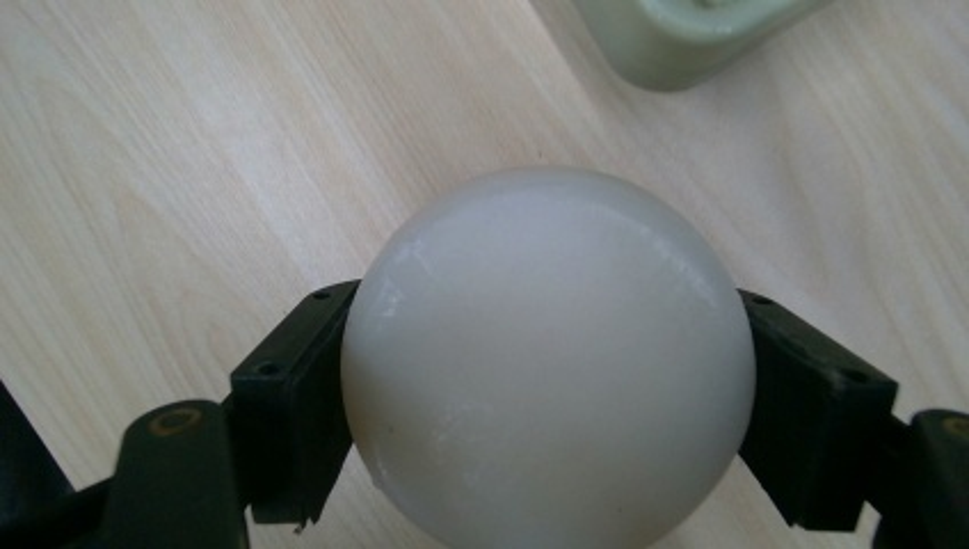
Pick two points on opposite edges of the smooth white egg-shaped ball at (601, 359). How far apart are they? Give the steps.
True span ~ 6.4 cm
Edges: (343, 359), (753, 359)
Apparent span = 753 - 343 = 410 px
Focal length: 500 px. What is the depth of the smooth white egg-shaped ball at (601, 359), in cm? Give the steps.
Distance = focal length * true span / apparent span = 500 * 6.4 / 410 = 7.8 cm
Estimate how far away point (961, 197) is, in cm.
14.5
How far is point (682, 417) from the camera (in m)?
0.073
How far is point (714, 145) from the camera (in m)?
0.147
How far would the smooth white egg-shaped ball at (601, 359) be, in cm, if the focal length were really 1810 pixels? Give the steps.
Distance = focal length * true span / apparent span = 1810 * 6.4 / 410 = 28.3 cm
